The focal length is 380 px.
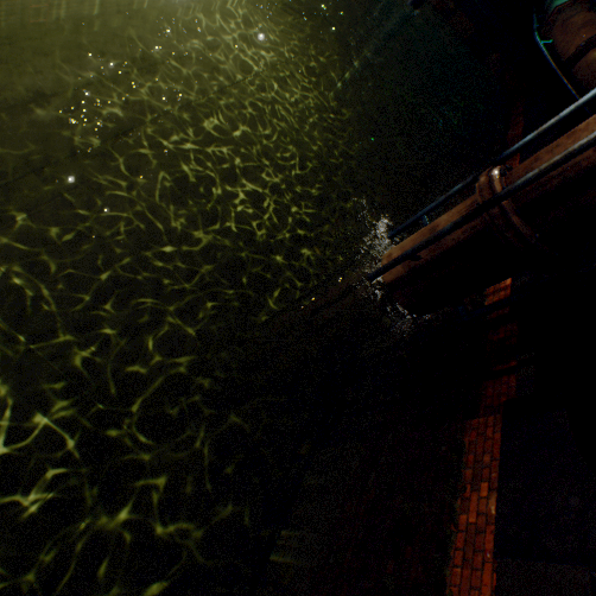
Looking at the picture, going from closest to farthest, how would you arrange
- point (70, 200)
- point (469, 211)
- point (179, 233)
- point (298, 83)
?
point (469, 211) → point (70, 200) → point (179, 233) → point (298, 83)

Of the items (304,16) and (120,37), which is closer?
(120,37)

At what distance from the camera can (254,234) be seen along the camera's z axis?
31.8 ft

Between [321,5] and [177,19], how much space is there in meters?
8.62

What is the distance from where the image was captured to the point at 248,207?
1020cm

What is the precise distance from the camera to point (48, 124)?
7.29 meters

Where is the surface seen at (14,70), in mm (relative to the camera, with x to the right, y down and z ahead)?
(-5642, -4533, 6932)

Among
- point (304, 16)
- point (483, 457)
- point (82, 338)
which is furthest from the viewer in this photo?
point (304, 16)

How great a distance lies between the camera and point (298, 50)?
603 inches

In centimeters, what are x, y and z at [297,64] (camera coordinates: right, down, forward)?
(-6, -947, 1493)

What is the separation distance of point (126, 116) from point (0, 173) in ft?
10.8

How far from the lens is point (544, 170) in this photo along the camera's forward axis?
11.1 ft

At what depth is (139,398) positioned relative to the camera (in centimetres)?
652

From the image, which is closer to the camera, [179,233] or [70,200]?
[70,200]

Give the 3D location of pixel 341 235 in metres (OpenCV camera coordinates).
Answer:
(1.27, -1.92, 11.53)

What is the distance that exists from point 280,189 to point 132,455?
8.14 metres

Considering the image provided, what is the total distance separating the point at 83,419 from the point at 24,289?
2430 mm

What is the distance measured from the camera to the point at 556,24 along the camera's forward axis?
8.69 metres

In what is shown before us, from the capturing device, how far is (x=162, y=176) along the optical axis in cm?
869

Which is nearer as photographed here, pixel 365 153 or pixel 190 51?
pixel 190 51

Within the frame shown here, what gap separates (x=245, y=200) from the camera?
10.2 metres

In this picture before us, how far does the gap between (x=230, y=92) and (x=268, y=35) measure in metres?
4.41

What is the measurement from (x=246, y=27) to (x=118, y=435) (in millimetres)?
13809
